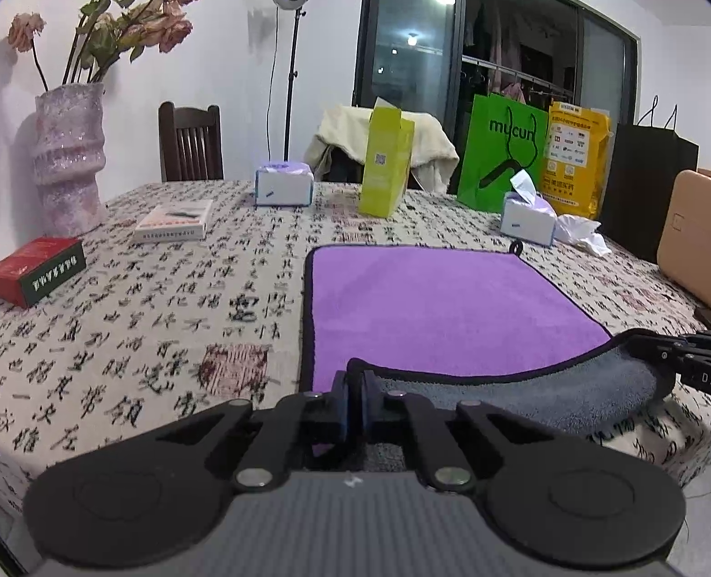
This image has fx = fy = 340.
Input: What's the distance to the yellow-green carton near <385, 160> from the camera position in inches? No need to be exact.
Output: About 20 in.
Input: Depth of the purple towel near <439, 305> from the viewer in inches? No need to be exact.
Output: About 11 in.
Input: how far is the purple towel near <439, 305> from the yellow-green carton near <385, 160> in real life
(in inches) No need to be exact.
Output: About 12 in.
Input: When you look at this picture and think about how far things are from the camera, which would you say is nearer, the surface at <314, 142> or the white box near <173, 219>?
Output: The white box near <173, 219>.
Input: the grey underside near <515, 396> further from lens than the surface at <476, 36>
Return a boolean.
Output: False
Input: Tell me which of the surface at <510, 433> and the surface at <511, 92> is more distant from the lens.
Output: The surface at <511, 92>.
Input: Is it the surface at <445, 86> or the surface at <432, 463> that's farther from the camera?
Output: The surface at <445, 86>.
